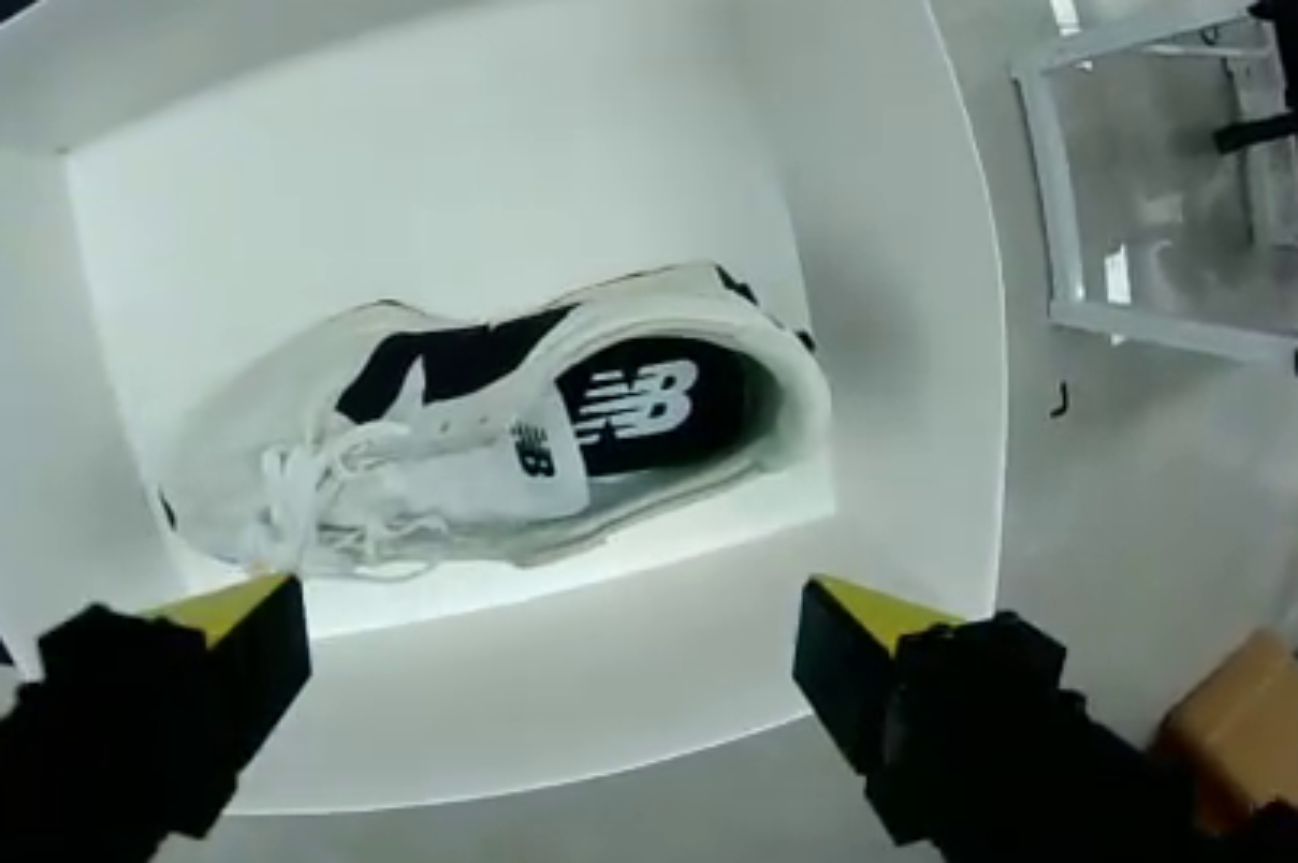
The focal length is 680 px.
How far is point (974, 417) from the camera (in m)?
0.199
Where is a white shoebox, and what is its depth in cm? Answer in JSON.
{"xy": [481, 75], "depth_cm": 30.1}
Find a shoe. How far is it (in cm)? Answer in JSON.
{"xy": [410, 442], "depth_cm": 23.6}
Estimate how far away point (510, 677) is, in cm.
26.8
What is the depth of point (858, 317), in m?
0.276
